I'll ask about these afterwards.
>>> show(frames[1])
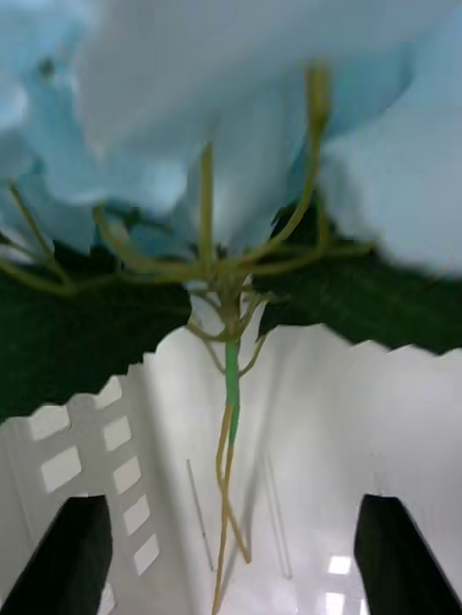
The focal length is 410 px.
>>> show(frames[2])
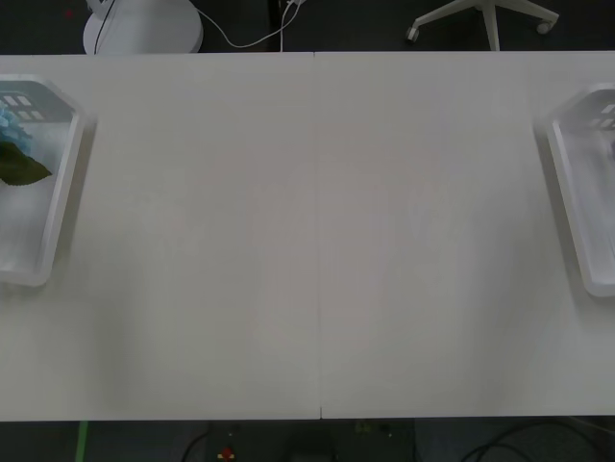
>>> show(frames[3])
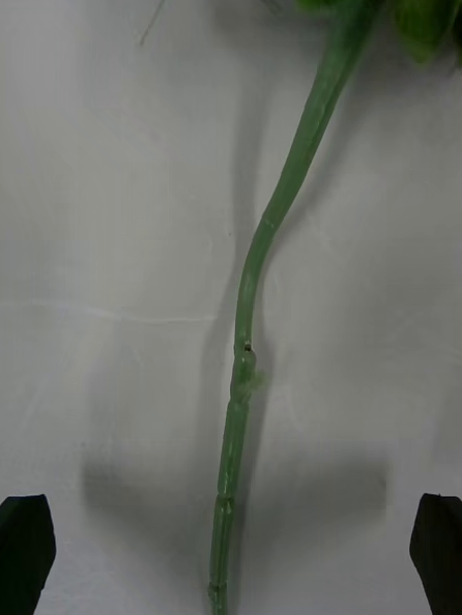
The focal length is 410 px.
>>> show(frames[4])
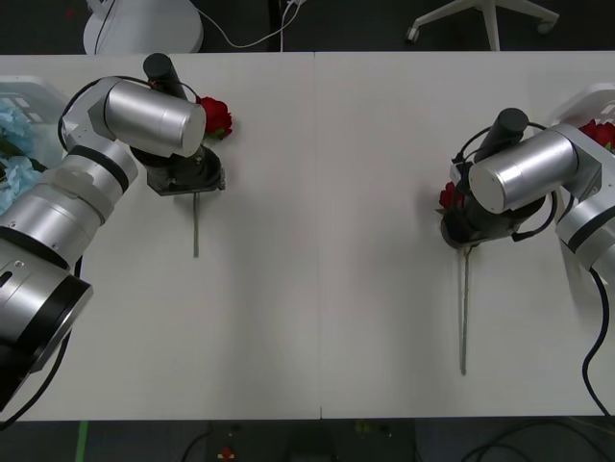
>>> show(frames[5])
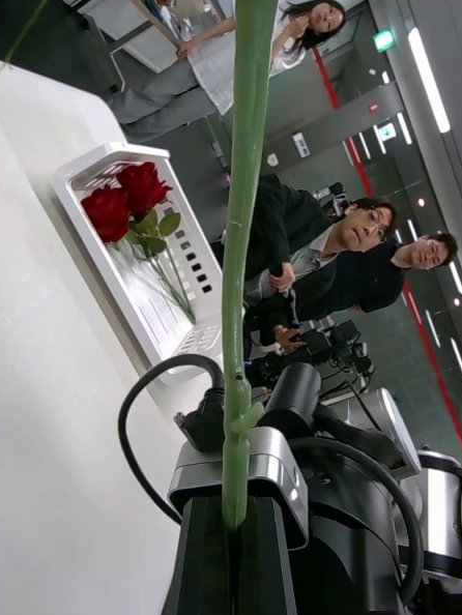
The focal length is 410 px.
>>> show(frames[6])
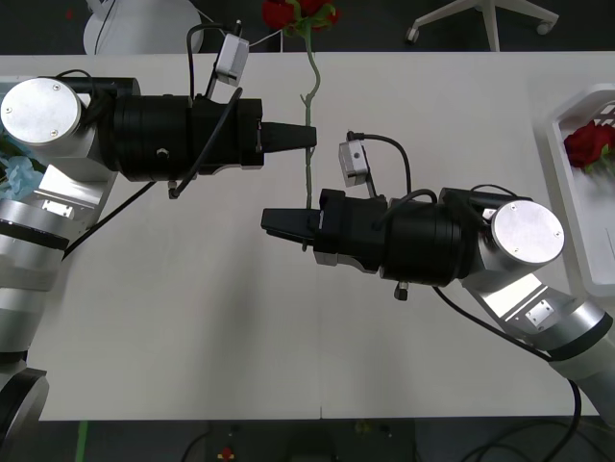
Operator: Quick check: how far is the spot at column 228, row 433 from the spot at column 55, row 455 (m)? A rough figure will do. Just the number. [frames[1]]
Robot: 0.09
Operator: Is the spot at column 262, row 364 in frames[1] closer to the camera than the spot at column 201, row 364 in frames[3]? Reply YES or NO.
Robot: NO.
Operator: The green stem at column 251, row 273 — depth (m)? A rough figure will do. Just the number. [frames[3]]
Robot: 0.10
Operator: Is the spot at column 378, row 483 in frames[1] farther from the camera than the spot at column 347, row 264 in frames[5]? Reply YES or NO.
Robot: NO.
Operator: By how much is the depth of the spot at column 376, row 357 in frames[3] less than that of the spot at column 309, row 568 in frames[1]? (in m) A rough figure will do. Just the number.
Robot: 0.12
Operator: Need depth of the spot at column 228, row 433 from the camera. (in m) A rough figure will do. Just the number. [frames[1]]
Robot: 0.24
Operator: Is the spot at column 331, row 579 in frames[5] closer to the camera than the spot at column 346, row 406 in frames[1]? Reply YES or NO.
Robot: YES.
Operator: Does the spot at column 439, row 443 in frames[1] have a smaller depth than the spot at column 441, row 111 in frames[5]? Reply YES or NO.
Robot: YES.
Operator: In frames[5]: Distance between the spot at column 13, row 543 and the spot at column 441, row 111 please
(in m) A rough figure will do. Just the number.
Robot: 5.27
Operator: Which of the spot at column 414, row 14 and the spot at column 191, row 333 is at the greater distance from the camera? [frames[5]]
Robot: spot at column 414, row 14
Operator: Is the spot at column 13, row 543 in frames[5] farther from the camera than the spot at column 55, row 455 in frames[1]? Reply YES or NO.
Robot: YES.
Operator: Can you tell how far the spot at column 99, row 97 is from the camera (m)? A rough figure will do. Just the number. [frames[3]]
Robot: 0.10
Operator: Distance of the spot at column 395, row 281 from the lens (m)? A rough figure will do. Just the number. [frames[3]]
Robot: 0.10
